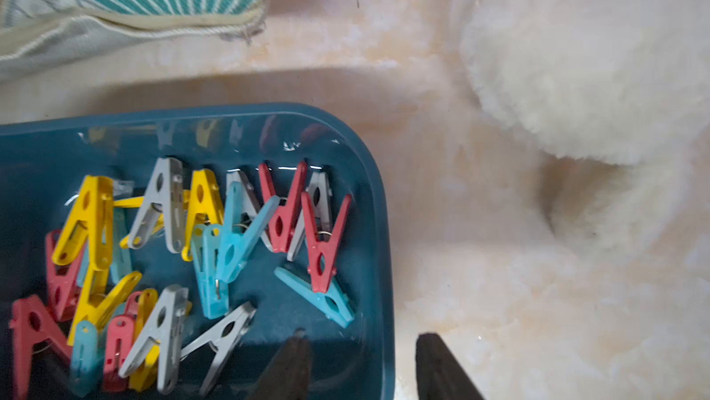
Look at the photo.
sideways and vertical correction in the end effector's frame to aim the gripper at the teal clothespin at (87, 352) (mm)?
Left by 166 millimeters and down by 76 millimeters.
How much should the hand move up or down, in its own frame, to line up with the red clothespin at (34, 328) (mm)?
Down by 68 millimeters.
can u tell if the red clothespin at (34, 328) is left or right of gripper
Left.
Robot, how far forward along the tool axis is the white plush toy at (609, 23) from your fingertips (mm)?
60 millimeters.
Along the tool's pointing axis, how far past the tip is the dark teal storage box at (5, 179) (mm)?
100 millimeters.
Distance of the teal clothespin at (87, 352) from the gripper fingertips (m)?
0.192 meters.
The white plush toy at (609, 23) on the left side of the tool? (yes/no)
No.
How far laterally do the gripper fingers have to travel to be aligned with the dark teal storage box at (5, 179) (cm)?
Left by 21.6 centimeters.
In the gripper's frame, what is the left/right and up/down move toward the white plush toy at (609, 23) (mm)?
Right by 90 millimeters and up by 90 millimeters.
